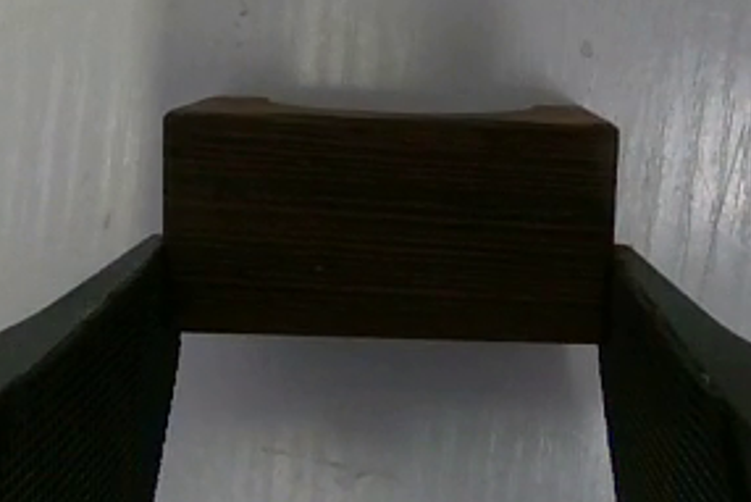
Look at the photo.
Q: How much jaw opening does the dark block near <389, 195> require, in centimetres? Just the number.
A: 2.9
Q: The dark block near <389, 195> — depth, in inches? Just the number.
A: 5.3
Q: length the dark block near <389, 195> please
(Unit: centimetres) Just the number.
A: 5.9
